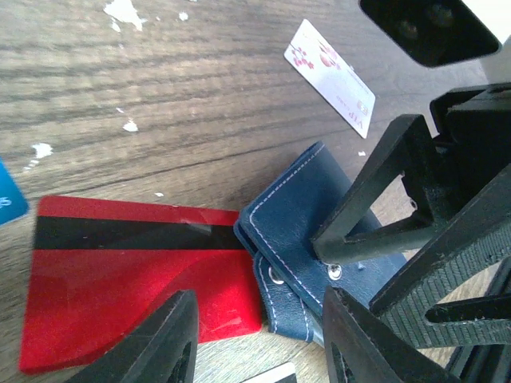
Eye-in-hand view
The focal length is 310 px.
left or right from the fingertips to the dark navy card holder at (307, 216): right
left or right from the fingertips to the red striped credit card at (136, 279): left
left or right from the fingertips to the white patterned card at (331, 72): right
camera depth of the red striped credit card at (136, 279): 4 in
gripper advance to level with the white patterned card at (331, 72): 7 in
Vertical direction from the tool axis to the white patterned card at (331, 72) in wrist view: up
